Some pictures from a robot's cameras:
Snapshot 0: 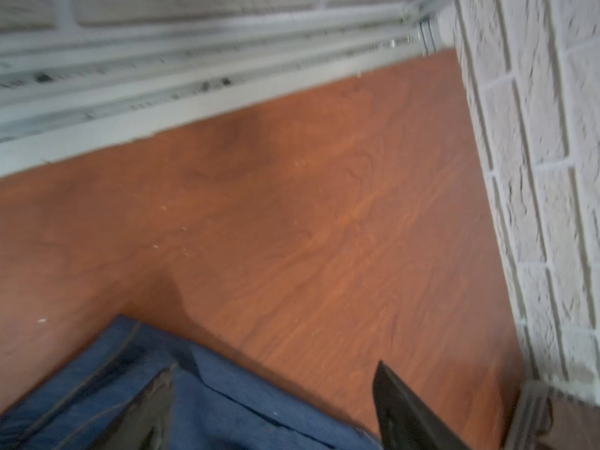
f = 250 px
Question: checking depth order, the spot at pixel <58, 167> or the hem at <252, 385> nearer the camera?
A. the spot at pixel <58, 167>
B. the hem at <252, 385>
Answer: A

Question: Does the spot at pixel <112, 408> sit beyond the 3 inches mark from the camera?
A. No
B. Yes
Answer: B

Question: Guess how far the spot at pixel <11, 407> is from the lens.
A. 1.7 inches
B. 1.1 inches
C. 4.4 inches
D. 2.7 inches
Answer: C

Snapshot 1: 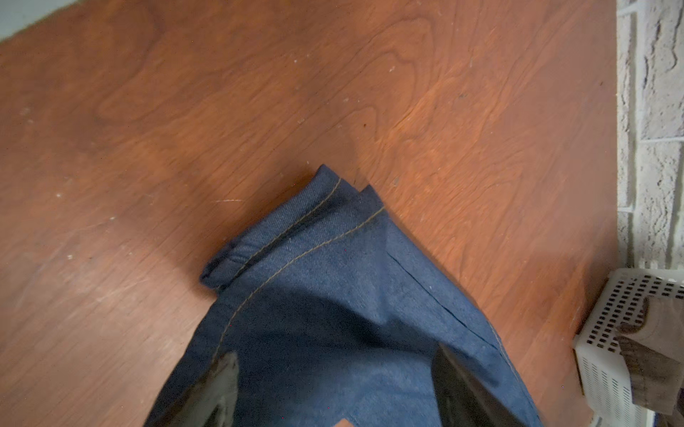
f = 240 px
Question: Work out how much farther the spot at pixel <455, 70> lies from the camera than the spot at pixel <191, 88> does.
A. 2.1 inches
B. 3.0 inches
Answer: B

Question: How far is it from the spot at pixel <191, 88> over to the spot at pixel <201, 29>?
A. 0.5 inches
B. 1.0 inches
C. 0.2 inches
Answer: B

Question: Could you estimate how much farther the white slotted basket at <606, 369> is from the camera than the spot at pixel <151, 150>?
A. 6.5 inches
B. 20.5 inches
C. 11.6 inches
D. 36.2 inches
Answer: C

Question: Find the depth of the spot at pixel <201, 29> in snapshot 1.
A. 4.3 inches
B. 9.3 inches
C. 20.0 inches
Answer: A

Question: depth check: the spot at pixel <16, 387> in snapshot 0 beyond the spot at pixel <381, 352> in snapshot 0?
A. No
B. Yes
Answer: A

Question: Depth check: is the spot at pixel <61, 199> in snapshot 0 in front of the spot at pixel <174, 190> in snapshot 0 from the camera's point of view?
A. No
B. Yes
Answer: B

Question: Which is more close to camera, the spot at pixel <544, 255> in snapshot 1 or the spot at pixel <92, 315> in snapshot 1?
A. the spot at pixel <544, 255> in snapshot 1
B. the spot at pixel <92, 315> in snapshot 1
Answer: B

